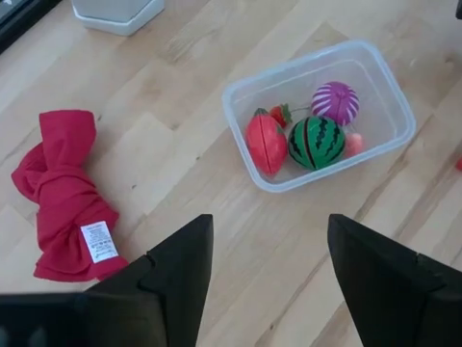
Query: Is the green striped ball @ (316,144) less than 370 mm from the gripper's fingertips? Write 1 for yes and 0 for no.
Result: 1
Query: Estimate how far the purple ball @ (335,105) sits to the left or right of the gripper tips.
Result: 9.2 cm to the right.
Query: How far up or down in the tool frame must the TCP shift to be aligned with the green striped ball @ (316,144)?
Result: 2.4 cm down.
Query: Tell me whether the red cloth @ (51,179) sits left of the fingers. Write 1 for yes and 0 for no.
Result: 1
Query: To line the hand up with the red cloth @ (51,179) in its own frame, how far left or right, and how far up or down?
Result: 21.3 cm to the left, 5.8 cm down.
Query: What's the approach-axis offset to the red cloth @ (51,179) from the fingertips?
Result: 20.5 cm.
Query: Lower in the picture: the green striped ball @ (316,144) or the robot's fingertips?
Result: The robot's fingertips.
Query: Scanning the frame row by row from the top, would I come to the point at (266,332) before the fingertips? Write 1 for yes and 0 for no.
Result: 0.
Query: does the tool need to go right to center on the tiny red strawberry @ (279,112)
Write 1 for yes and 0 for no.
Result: 1
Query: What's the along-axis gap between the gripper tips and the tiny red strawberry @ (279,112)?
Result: 28.1 cm.
